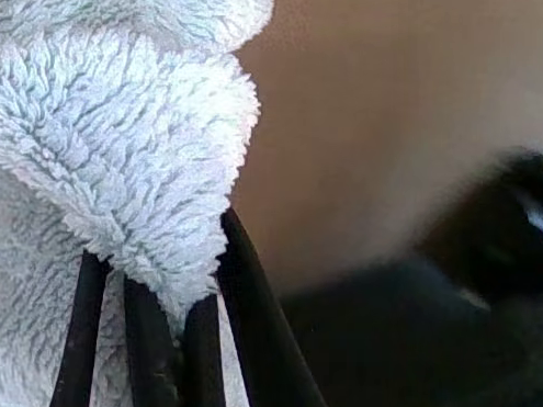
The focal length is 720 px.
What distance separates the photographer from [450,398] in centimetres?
39.9

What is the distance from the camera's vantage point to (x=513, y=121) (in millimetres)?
545

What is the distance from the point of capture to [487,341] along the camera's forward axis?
0.43 metres

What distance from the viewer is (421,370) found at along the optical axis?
424 mm

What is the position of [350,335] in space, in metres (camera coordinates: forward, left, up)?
(0.480, -0.048, -0.085)

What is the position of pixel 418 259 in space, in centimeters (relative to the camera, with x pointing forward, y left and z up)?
(58.5, -10.8, -4.4)

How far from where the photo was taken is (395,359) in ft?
1.44

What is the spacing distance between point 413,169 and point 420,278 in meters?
0.08

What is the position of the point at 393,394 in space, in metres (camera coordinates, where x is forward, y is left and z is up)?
(0.413, -0.065, -0.106)

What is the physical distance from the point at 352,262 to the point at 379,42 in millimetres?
185

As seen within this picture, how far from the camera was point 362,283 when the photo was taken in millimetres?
538

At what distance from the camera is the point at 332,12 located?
18.04 inches

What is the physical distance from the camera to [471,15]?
0.49 m

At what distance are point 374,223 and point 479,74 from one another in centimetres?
12.9

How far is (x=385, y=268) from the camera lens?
564 mm
